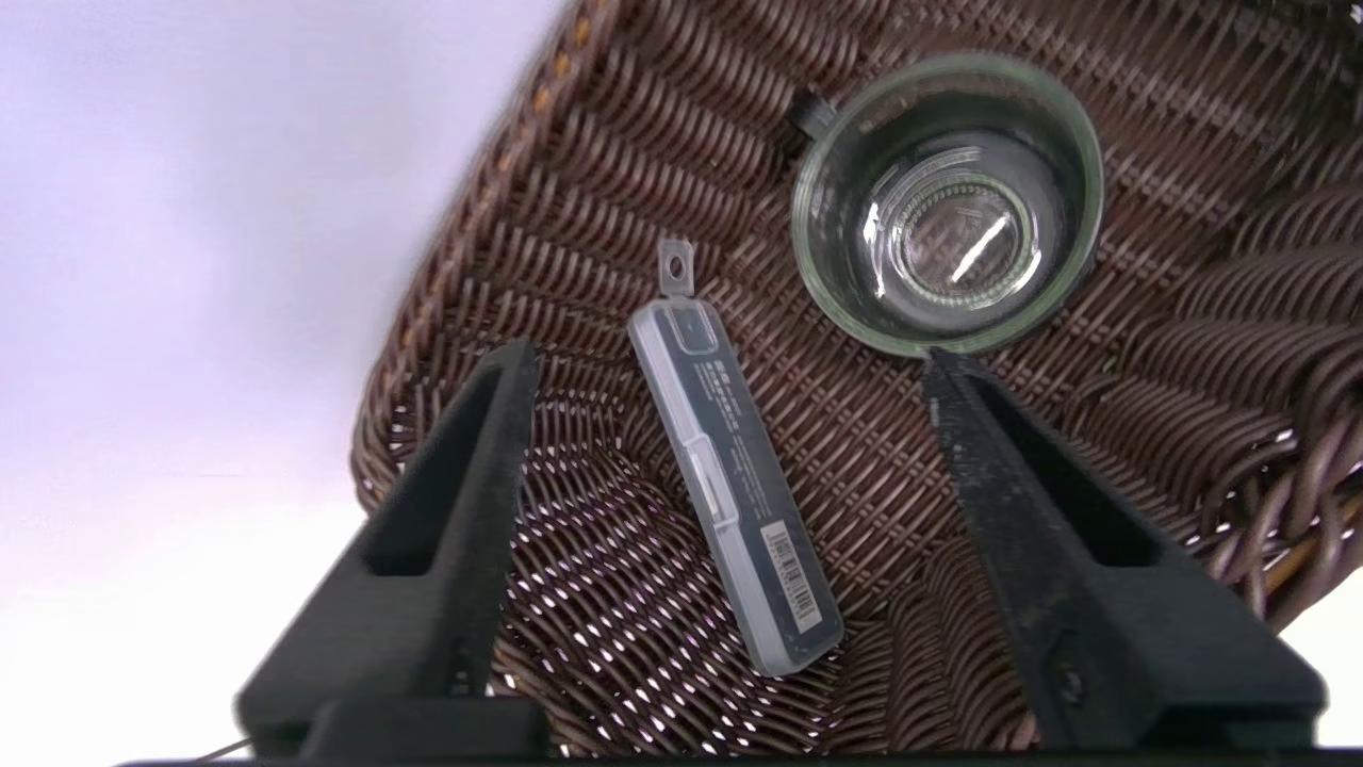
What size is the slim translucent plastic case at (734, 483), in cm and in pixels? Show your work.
Actual size ≈ 13.0 cm
Edges: (659, 298), (808, 666)
Apparent size = √((808 - 659)² + (666 - 298)²) = 397 px
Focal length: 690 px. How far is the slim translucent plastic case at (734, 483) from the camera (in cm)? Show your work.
Distance from the camera = focal length × actual size / apparent size = 690 × 13.0 / 397 = 22.6 cm
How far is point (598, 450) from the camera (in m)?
0.275
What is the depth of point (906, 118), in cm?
19.5
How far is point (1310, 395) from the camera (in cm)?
11.9
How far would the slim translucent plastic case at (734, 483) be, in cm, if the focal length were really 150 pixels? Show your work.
Distance from the camera = focal length × actual size / apparent size = 150 × 13.0 / 397 = 4.9 cm
